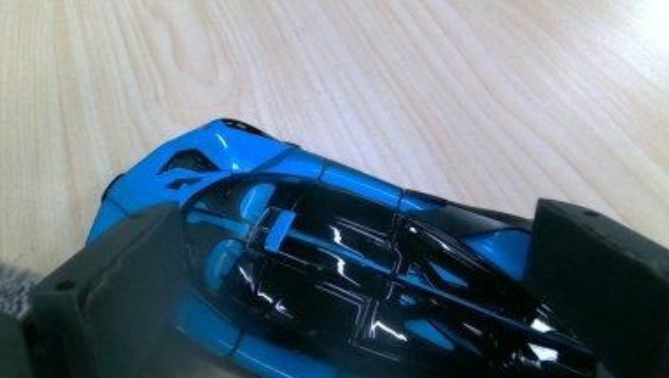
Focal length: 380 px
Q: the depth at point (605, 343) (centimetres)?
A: Looking through the camera, point (605, 343) is about 6.5cm away.
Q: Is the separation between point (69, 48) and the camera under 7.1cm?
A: no
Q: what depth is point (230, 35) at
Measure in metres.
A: The distance from the camera to point (230, 35) is 0.177m.
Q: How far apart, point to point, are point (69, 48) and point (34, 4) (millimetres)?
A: distance from point (69, 48) to point (34, 4) is roughly 42mm
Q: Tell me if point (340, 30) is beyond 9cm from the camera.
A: yes
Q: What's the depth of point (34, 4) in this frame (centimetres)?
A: The range from the camera to point (34, 4) is 18.5cm.
